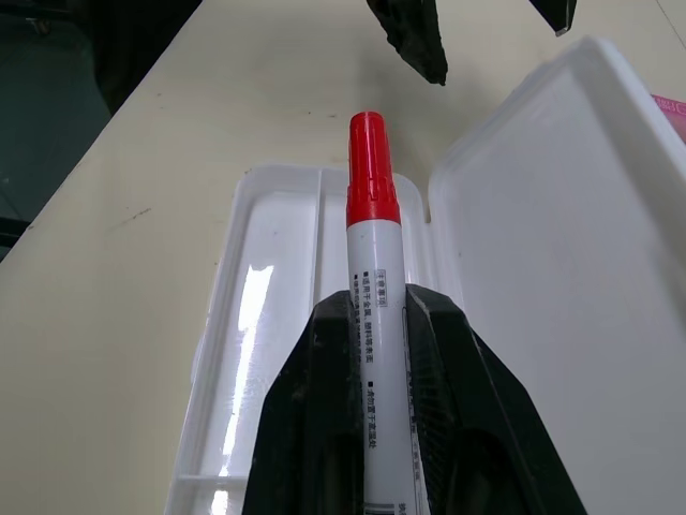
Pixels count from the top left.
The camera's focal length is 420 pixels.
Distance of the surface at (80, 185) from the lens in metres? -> 0.20 meters.
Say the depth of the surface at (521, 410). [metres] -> 0.06 meters.
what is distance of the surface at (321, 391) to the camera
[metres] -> 0.06 meters.
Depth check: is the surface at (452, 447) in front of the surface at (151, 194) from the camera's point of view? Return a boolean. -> True
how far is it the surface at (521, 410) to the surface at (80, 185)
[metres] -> 0.21 meters.
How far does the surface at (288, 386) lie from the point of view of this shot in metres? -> 0.07 meters.
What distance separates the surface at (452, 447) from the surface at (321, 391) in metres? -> 0.02 meters.
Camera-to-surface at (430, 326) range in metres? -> 0.07 meters.
